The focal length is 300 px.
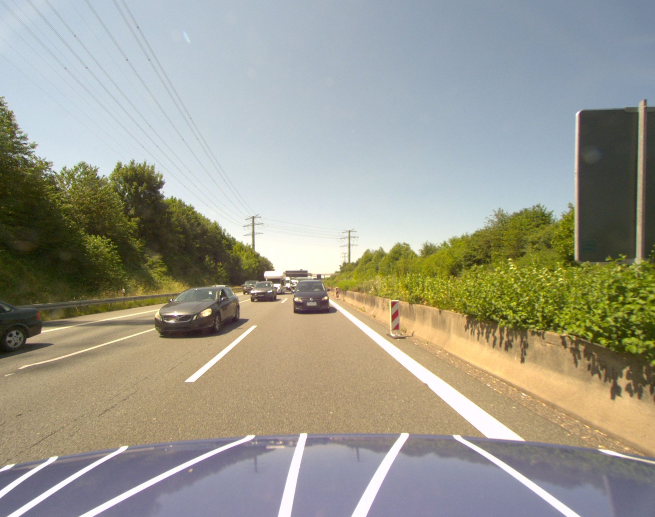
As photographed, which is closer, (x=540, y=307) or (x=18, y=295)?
(x=540, y=307)

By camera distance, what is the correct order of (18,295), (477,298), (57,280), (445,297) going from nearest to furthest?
1. (477,298)
2. (445,297)
3. (18,295)
4. (57,280)

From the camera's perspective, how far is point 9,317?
21.5ft

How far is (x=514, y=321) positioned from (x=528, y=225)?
43357 mm

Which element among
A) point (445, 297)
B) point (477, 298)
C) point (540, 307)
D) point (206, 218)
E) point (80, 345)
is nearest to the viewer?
point (540, 307)

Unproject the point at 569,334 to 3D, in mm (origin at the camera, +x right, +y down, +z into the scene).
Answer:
(2559, 827, 3353)

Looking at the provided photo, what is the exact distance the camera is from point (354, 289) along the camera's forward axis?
63.6ft

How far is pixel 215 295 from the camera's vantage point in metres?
10.3

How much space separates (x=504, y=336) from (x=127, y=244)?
122ft

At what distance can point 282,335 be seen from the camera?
895cm

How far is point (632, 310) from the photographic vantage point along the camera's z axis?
2979 mm

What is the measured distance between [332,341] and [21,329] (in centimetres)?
785

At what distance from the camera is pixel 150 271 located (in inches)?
1319

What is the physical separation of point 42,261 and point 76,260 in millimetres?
2056

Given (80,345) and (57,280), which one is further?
(57,280)

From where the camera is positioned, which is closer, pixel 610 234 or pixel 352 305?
pixel 610 234

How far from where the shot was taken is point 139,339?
8.65m

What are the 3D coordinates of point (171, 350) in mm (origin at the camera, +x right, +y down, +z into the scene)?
(-3976, 2330, 7103)

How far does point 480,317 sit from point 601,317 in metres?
1.90

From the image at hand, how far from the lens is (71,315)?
1445 cm

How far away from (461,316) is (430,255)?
6965cm

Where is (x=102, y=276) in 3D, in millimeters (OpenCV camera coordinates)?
(-18191, 1458, 22588)

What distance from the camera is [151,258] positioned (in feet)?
115
